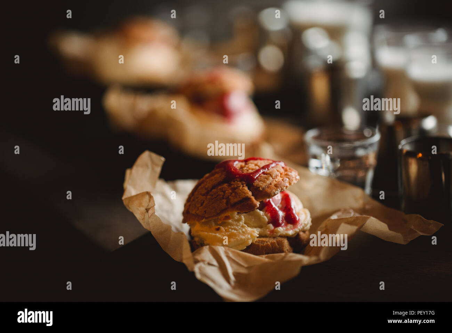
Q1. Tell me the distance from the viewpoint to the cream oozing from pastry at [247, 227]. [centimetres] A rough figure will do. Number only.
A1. 41

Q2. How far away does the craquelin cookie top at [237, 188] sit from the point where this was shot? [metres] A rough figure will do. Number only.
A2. 0.41

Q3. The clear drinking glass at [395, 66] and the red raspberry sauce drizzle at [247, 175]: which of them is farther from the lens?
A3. clear drinking glass

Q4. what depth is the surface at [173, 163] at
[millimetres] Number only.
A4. 640

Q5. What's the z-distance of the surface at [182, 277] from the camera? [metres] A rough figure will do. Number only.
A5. 0.41

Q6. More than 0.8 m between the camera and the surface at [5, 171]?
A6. No.

